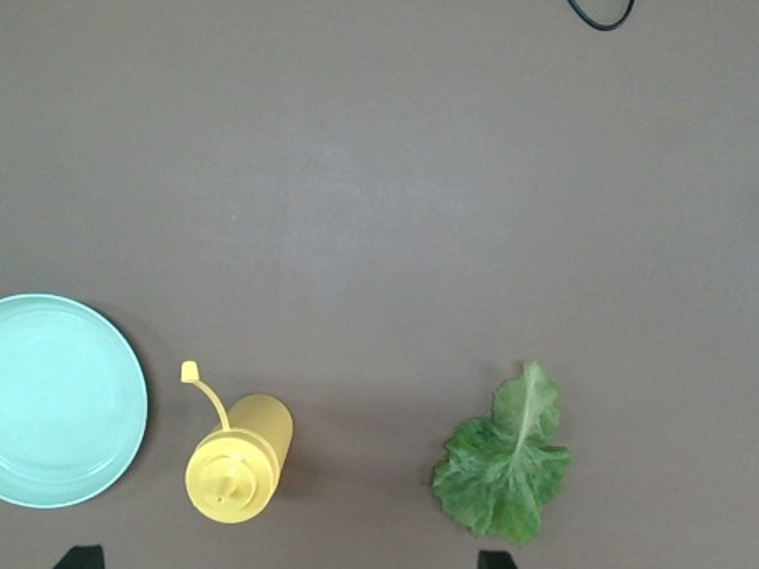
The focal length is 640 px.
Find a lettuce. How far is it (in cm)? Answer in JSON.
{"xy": [501, 471], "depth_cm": 58.0}
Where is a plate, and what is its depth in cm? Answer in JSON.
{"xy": [38, 386], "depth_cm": 58.9}
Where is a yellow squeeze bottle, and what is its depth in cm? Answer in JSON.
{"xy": [234, 465], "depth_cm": 42.5}
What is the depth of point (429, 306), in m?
0.58
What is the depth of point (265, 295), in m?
0.59
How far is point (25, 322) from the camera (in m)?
0.58
